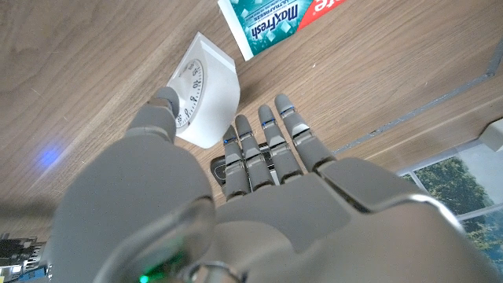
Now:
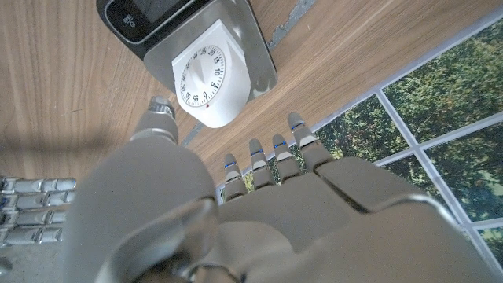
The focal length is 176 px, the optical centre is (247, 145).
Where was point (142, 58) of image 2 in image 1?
[221, 184]
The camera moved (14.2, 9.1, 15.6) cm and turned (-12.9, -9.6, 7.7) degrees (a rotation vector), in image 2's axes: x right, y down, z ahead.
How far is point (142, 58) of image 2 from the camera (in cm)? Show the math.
In image 1: (221, 184)
Lens distortion: small, but non-square pixels can throw off triangulation
Depth ≈ 21.6 cm
